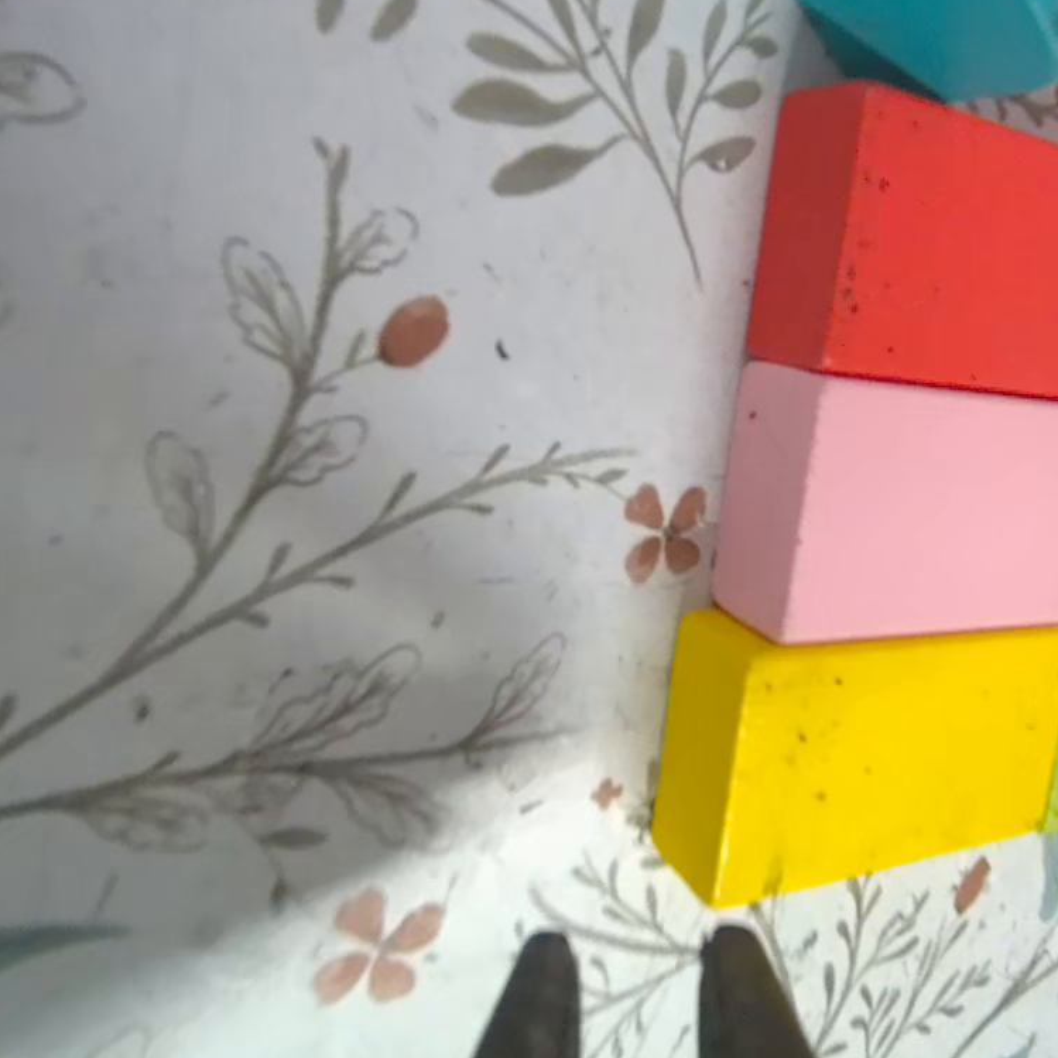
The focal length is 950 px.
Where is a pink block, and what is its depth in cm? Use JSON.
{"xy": [913, 509], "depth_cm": 11.5}
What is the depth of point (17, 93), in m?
0.076
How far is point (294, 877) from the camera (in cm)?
10.1
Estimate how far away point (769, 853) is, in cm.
11.3
